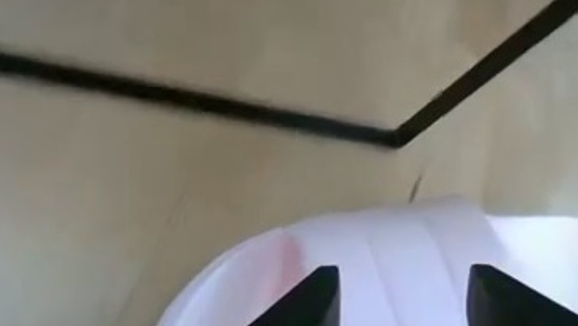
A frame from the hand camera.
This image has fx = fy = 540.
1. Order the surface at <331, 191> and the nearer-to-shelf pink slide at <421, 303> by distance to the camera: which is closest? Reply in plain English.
The nearer-to-shelf pink slide at <421, 303> is closer.
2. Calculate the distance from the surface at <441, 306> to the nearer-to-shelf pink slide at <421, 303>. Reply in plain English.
Around 0.3 inches.
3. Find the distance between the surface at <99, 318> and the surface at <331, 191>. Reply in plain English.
approx 4.4 inches
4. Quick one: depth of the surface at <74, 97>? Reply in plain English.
Its depth is about 8.3 inches.
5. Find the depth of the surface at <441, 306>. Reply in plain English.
The surface at <441, 306> sits about 7.0 inches away.
